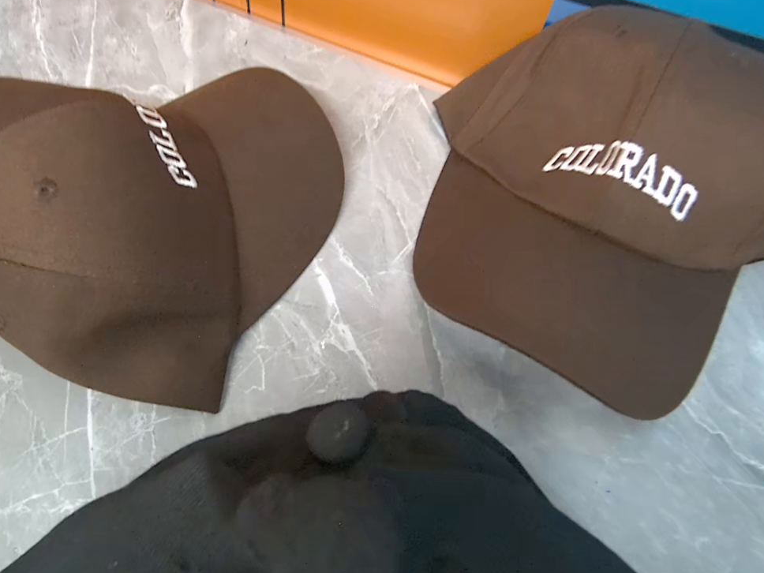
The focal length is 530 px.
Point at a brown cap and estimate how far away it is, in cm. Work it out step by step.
Location: (641, 142)
Endpoints: (513, 347), (692, 21)
Span in pixels = sqrt((692 - 513)^2 + (347 - 21)^2) = 372 px
Real span ≈ 18.2 cm
Distance from the camera = focal length * real span / span in pixels = 530 * 18.2 / 372 = 25.9 cm
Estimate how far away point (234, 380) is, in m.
0.265
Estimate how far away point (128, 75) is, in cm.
38.9
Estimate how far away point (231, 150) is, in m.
0.299
